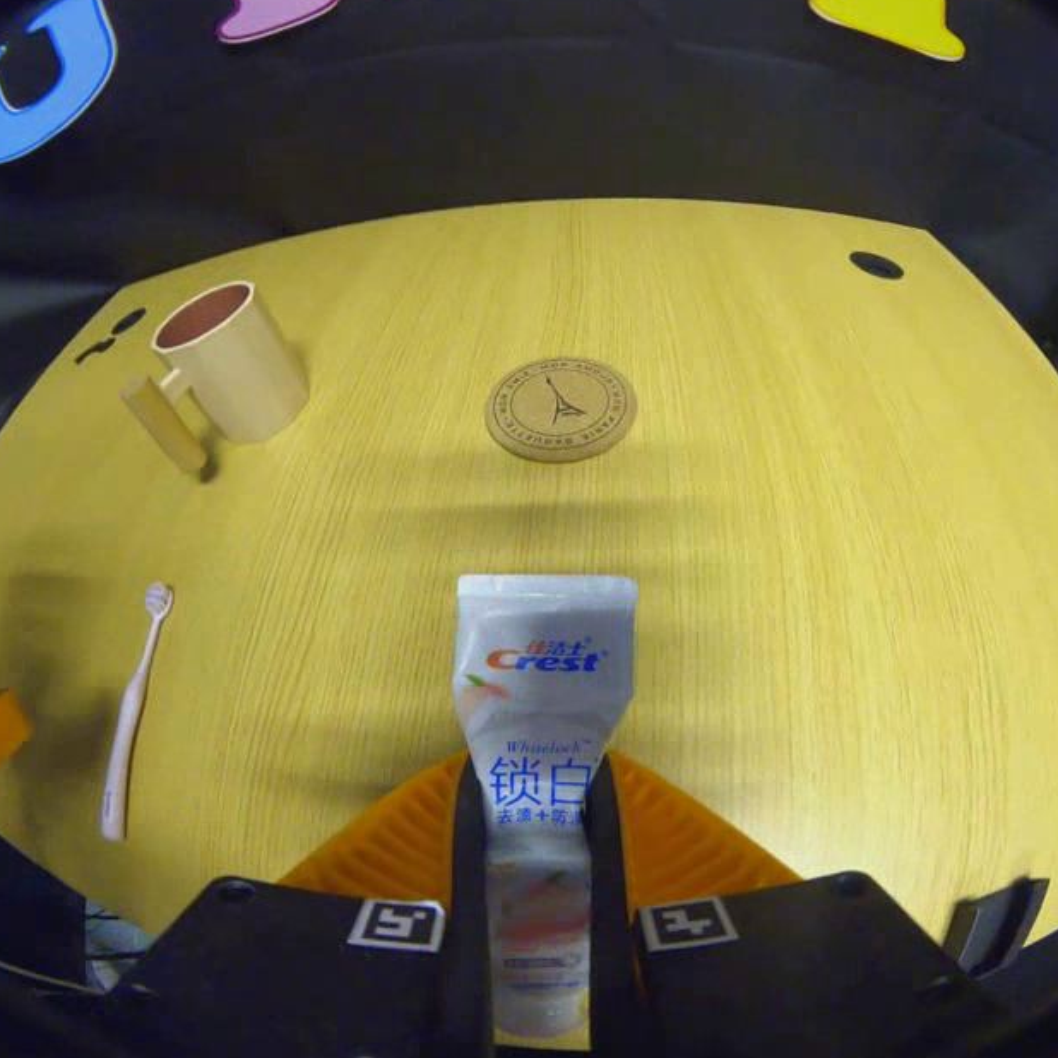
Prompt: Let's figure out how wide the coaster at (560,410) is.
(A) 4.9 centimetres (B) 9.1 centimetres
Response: (B) 9.1 centimetres

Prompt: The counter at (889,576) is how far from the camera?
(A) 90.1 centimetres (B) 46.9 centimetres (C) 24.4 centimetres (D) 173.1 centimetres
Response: (C) 24.4 centimetres

